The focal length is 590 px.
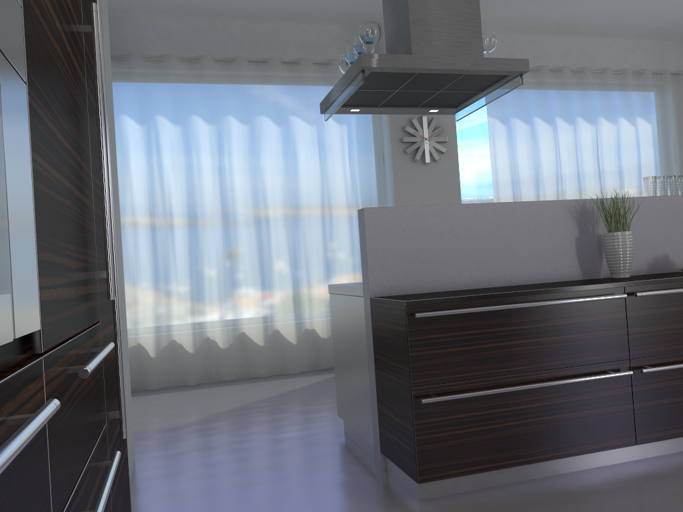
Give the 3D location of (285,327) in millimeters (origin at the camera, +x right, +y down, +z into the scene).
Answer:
(-542, 692, 5761)

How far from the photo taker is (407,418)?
2.53 m

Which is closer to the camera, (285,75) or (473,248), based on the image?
(473,248)

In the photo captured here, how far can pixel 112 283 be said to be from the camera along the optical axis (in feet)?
5.63

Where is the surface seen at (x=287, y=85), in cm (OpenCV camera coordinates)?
(-54, -171, 590)

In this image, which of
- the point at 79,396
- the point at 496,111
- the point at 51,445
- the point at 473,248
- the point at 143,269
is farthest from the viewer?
the point at 496,111

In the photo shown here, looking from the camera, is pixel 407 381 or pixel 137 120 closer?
pixel 407 381

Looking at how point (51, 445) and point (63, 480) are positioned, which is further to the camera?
point (63, 480)

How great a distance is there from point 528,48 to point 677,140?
2239 millimetres

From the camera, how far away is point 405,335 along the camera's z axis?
2.50 meters

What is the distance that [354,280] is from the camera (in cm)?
595

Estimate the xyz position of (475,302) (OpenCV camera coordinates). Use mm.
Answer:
(581, 200, 2558)

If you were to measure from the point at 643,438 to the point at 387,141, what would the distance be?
4.06 m

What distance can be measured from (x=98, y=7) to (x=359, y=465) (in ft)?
7.67

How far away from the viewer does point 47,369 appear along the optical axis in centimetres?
102

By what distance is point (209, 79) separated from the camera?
5627 mm

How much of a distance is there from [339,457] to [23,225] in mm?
2553

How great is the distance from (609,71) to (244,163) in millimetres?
4400

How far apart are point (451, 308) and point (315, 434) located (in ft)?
5.05

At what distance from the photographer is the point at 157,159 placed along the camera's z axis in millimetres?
5518

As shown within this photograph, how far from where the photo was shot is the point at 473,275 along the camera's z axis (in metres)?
3.08

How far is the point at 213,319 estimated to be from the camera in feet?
18.4

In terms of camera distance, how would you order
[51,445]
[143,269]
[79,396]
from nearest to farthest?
[51,445] < [79,396] < [143,269]
